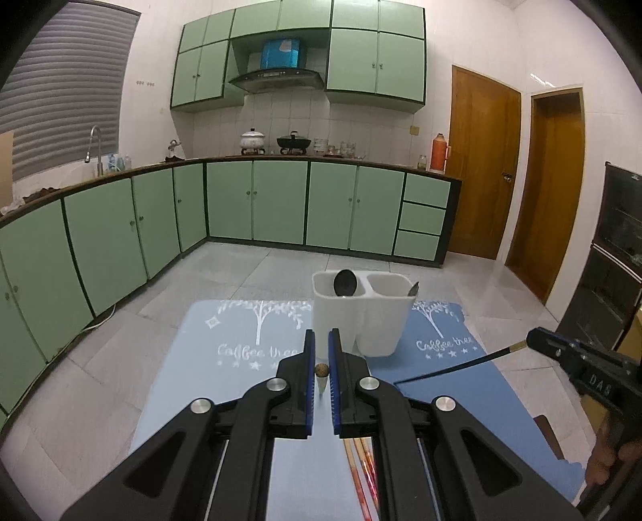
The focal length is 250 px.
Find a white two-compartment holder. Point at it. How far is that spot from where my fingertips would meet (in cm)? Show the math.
Where the fingertips would meet: at (320, 336), depth: about 13.1 cm
White two-compartment holder: at (371, 319), depth: about 35.0 cm
Ahead = object depth - fingertip depth = 35.0 - 13.1 = 21.9 cm
Right of the fingertips: about 7.3 cm
Down from the fingertips: about 3.3 cm
Total distance = sqrt(ahead^2 + right^2 + down^2) = sqrt(21.9^2 + 7.3^2 + 3.3^2) = 23.3 cm
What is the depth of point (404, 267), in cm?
195.5
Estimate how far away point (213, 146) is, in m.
2.260
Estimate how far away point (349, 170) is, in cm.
174.0
